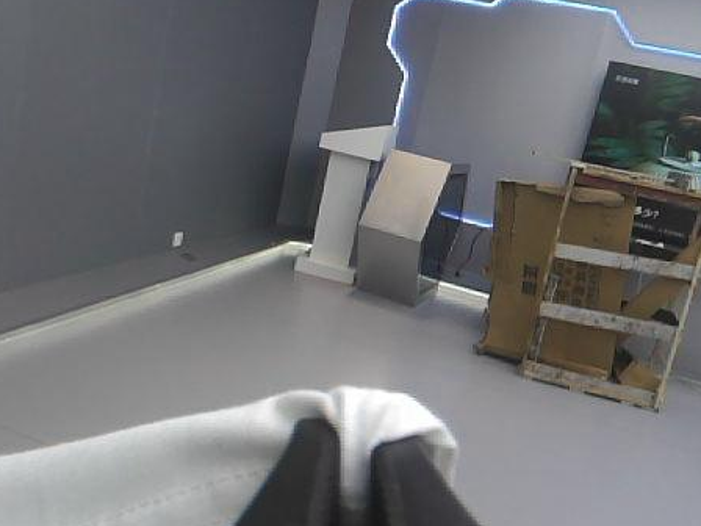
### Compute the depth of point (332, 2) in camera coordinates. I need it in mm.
approx. 6205 mm

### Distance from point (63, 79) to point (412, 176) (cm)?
approx. 263.4 cm

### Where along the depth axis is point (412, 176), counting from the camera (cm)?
approx. 551.7 cm

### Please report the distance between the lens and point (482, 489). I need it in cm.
approx. 300.5 cm

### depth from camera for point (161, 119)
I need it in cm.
approx. 447.2 cm

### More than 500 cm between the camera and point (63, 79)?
no

